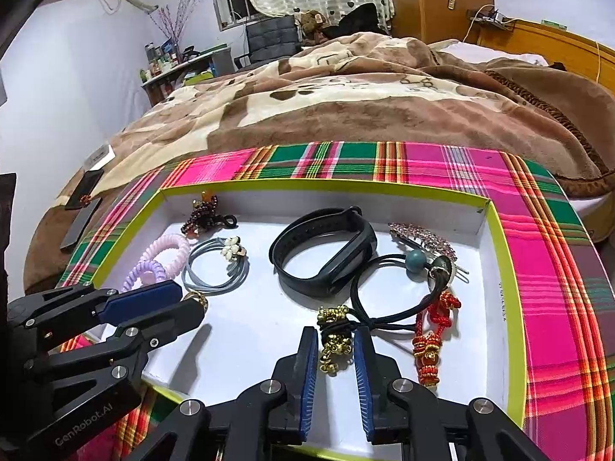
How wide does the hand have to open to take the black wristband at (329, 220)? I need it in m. 0.07 m
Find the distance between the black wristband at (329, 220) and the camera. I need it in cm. 17 cm
